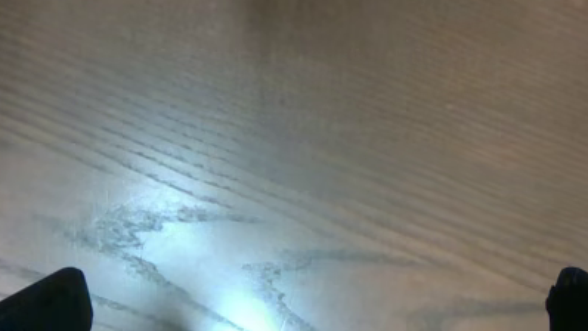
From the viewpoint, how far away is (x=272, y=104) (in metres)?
0.277

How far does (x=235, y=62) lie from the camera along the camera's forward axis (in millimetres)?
270

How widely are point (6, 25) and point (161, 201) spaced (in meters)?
0.126

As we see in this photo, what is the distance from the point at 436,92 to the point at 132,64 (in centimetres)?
17.6

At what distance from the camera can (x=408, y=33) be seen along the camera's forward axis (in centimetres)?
27.3

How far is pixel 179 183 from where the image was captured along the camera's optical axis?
0.929 feet

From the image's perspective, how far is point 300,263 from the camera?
11.83 inches

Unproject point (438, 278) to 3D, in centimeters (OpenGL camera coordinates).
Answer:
(9.3, -7.2, -31.1)

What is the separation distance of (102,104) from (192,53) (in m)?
0.057

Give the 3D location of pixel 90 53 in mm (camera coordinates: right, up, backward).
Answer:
(-111, 61, -263)

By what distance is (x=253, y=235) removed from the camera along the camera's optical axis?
11.58 inches

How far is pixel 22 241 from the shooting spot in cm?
28.4

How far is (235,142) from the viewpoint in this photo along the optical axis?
0.920ft

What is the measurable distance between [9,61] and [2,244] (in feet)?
0.342

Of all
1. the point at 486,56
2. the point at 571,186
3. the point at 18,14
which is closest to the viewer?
the point at 18,14

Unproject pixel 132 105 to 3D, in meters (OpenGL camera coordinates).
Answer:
(-0.090, 0.034, -0.271)

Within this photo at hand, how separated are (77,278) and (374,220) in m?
0.222

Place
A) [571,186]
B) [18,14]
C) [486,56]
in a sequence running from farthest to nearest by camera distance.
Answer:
[571,186] > [486,56] > [18,14]

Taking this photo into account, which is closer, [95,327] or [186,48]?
[186,48]

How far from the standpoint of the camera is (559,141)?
0.296 m

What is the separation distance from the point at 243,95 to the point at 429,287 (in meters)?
0.170

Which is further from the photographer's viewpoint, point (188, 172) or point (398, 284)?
point (398, 284)
